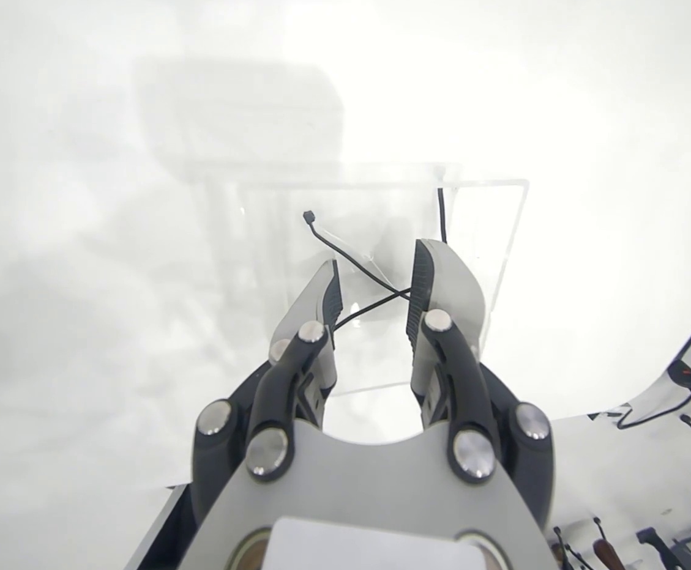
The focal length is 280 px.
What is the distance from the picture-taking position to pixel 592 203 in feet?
0.459

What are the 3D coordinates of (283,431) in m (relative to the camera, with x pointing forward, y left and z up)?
(0.065, 0.013, -0.031)

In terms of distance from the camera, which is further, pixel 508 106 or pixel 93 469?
pixel 93 469

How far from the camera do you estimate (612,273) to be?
0.561ft

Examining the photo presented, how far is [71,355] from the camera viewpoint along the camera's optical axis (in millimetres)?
156

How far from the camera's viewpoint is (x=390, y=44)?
9.4 centimetres

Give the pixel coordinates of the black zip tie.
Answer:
(352,259)

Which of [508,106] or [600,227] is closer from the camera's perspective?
[508,106]

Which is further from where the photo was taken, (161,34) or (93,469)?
(93,469)

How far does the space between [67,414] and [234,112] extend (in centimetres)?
19.0

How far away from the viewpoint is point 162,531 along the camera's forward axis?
1.650ft

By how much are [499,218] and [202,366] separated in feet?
0.620

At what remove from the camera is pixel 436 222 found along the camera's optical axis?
0.138 meters

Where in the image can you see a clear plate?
(480,214)

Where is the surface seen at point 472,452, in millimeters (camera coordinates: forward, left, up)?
(57, -27, -34)

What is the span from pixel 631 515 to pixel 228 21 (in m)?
4.517

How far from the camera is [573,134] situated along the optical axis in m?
0.117

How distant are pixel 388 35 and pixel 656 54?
0.129 m

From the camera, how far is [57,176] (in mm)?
111
